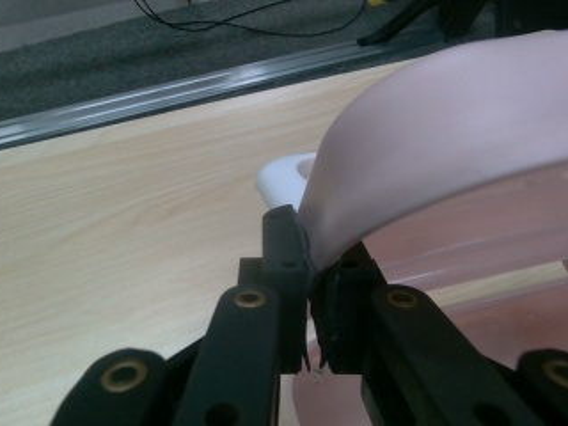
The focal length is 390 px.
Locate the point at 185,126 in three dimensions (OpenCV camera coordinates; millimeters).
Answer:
(-100, -87, 385)

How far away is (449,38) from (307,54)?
0.516 metres

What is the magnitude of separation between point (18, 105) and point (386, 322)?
4.455 ft

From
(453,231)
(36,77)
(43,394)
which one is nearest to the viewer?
(453,231)

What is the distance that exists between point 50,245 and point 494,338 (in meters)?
0.384

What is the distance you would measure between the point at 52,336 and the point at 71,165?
0.510 feet

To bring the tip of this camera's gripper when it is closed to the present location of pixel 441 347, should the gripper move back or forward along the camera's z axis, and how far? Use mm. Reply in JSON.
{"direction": "back", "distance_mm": 52}

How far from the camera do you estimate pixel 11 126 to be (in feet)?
3.512

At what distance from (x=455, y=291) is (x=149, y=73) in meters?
1.154

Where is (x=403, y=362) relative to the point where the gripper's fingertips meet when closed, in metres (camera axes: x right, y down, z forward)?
(0.015, 0.016, -0.053)

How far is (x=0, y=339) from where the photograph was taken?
0.285 metres

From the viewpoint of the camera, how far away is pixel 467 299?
345 millimetres

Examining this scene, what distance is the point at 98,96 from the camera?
1.147 metres

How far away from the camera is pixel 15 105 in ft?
3.615

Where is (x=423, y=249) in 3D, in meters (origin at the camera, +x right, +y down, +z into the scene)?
(0.064, 0.017, 0.180)

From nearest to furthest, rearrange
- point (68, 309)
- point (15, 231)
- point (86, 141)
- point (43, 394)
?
point (43, 394), point (68, 309), point (15, 231), point (86, 141)

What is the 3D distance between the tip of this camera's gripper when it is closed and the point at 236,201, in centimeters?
24.9

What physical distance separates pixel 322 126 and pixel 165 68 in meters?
0.990

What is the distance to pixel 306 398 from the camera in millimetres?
293

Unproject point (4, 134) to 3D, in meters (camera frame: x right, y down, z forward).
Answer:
(-0.804, -0.228, 1.061)

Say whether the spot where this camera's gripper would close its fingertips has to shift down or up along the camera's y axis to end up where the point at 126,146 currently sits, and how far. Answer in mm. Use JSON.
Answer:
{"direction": "up", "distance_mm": 73}

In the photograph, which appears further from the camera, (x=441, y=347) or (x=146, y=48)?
(x=146, y=48)

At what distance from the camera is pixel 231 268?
33.0 cm

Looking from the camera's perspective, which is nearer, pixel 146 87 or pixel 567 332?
pixel 567 332

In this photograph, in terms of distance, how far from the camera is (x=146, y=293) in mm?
313

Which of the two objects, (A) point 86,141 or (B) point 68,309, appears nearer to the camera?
(B) point 68,309

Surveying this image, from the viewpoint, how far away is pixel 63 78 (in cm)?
115.7
